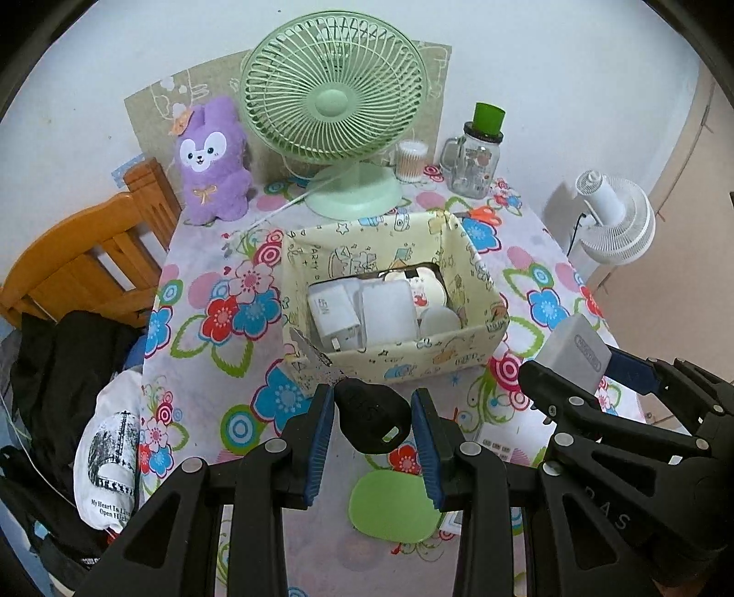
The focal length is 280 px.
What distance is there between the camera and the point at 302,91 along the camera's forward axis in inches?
8.45

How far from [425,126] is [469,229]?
251 mm

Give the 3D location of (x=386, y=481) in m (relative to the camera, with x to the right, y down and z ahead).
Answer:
(0.016, 0.158, 0.245)

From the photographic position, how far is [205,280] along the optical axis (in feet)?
1.224

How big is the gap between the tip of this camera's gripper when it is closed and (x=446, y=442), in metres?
0.057

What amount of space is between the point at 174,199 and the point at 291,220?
282mm

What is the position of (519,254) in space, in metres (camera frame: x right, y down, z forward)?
(0.249, -0.110, 0.413)

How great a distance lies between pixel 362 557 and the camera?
0.207 m

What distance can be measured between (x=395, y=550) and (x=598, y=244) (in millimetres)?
848

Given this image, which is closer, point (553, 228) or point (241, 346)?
point (241, 346)

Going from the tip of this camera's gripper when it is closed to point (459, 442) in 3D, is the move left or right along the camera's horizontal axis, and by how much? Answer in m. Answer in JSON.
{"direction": "right", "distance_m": 0.029}

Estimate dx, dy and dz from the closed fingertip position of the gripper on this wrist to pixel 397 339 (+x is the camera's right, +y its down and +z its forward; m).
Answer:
(0.028, -0.016, 0.150)

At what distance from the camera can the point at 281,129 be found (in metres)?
0.261

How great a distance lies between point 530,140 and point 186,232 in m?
0.810

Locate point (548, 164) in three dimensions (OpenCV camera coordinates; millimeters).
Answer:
(503, -439, 585)

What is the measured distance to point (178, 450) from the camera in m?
0.250

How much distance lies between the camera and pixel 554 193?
0.685 metres

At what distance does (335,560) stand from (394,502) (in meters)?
0.090

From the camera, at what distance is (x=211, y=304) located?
35.1 centimetres

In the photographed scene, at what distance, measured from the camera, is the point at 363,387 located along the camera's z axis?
4.93 inches

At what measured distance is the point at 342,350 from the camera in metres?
0.306

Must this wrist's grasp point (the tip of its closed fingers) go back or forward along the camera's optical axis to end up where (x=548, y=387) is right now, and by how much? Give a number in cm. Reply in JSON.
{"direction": "back", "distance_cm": 1.9}

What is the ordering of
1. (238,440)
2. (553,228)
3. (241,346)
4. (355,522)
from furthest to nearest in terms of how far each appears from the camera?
1. (553,228)
2. (241,346)
3. (238,440)
4. (355,522)

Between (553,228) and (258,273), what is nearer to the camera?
(258,273)

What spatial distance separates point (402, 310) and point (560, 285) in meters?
0.299

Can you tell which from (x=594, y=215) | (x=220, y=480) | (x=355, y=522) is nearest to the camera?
(x=220, y=480)

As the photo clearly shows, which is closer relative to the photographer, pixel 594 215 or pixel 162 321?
pixel 162 321
